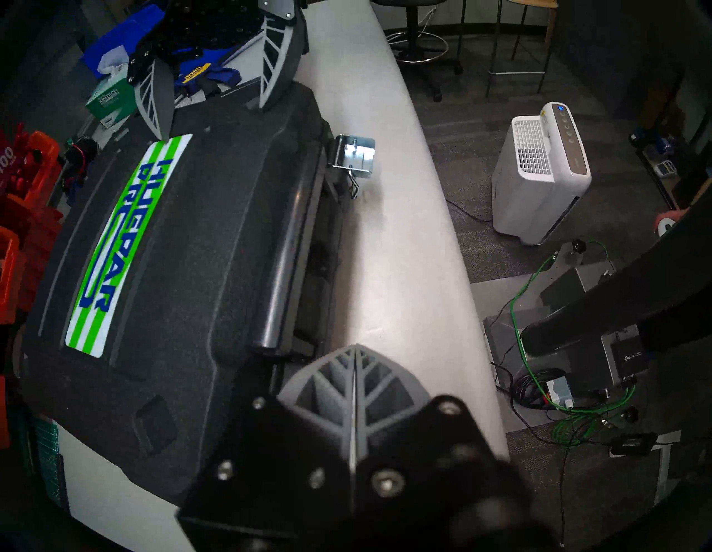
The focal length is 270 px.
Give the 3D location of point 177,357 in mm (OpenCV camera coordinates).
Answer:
(-77, 34, 108)

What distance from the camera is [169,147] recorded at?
170 mm

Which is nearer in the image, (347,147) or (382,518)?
(382,518)

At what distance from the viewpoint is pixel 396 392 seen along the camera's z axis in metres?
0.089

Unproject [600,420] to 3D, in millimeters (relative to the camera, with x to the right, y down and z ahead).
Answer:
(897, 526, 800)

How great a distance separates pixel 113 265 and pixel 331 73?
38.2cm

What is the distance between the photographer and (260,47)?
436 mm

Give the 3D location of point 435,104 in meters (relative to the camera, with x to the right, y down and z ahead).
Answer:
(0.482, -1.041, 1.524)

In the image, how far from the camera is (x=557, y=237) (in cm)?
112.4

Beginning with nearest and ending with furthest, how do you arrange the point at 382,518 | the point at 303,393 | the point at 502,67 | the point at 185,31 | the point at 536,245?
the point at 382,518 < the point at 303,393 < the point at 185,31 < the point at 536,245 < the point at 502,67

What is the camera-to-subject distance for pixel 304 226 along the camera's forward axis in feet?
0.468

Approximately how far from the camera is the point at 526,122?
921 millimetres

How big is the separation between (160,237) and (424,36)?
94.32 inches

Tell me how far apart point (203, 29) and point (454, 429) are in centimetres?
30.1

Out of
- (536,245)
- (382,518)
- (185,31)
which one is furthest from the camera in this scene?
(536,245)

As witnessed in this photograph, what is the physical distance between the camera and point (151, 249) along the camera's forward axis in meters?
0.135

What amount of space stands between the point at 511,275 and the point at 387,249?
3.416ft

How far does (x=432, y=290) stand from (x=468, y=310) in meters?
0.032

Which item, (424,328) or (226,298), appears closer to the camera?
(226,298)

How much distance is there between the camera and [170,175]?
0.157 m

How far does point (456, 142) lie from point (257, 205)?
155.2 cm

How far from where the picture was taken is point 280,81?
162 mm
